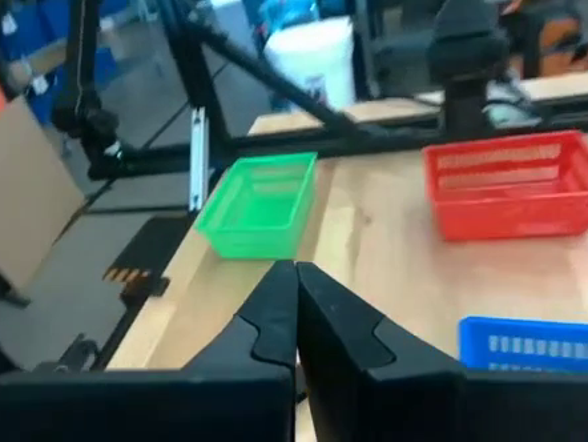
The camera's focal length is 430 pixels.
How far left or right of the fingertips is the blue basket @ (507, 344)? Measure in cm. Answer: right: 16.1
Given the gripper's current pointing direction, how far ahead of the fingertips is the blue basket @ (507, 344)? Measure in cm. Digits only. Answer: 14.5
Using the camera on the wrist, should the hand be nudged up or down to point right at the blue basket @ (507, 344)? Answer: down
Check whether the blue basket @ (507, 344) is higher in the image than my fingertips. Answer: no
